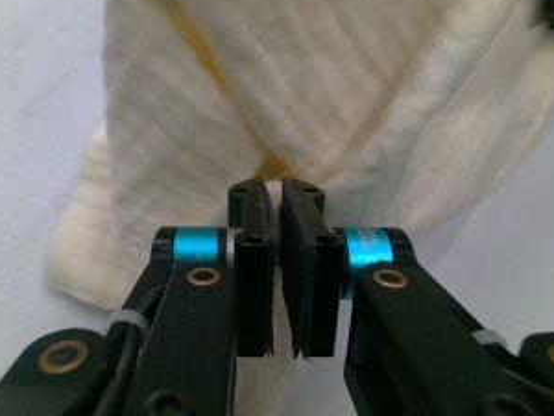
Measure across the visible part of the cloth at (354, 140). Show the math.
Actual size: about 17.3 cm
Edge pixels: (93, 140), (532, 140)
Apparent size = 532 - 93 = 439 px
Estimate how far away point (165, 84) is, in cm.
11.0
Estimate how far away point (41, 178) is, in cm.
15.0
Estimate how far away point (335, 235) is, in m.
0.080
